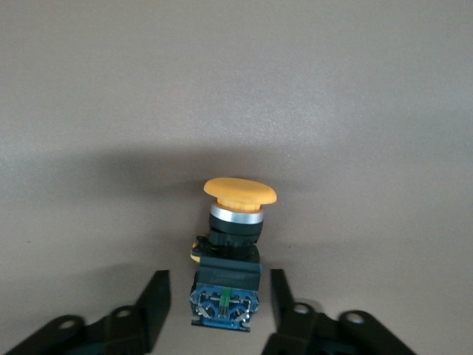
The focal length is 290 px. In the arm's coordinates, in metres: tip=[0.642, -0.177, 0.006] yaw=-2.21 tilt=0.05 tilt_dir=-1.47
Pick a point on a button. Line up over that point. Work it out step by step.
Button: at (230, 255)
Where the gripper would land: (219, 282)
Gap right in the picture ≈ 0.006 m
Gap up in the picture ≈ 0.018 m
Picture right, in the arm's axes = (cos(yaw), sin(yaw)) = (cos(-2.21), sin(-2.21)) = (-0.597, -0.803)
Picture up, in the arm's axes = (-sin(yaw), cos(yaw)) = (0.803, -0.597)
Move = gap right × picture right + gap up × picture up = 0.006 × (-0.597, -0.803) + 0.018 × (0.803, -0.597) = (0.011, -0.016) m
Goal = tip + move = (0.642, -0.177) + (0.011, -0.016) = (0.653, -0.193) m
Length of the move = √(0.011² + (-0.016)²) = 0.019 m
Lined up to begin with (within 0.02 m)? 0.019 < 0.02, so yes
